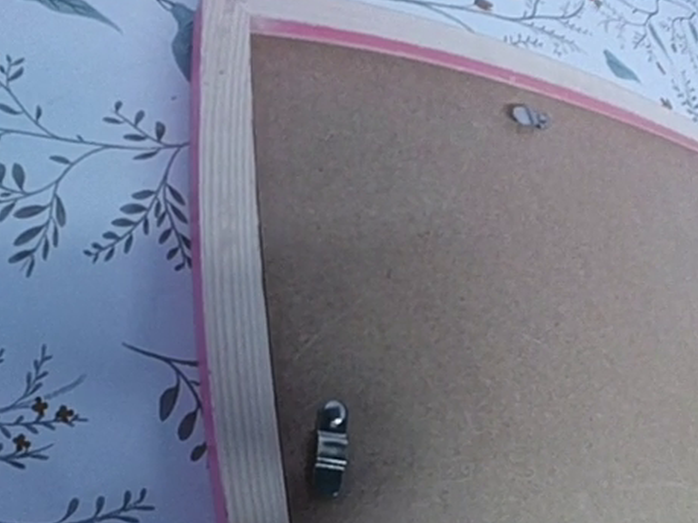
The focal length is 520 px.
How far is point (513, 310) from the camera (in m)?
0.17
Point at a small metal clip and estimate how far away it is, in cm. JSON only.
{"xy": [330, 462], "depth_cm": 13.2}
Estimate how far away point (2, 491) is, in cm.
10.1
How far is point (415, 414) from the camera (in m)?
0.15
